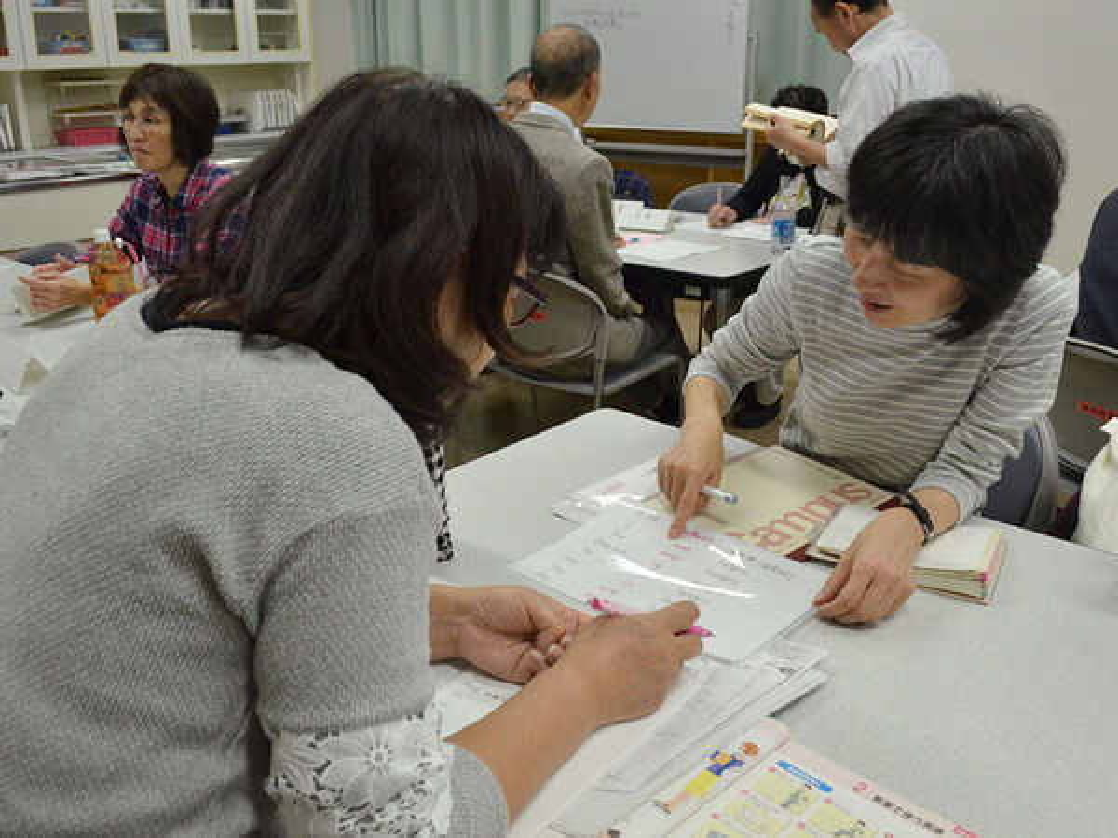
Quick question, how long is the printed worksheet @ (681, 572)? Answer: 0.27 meters.
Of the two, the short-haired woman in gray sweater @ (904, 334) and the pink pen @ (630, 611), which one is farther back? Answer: The short-haired woman in gray sweater.
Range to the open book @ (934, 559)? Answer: 1.39 meters.
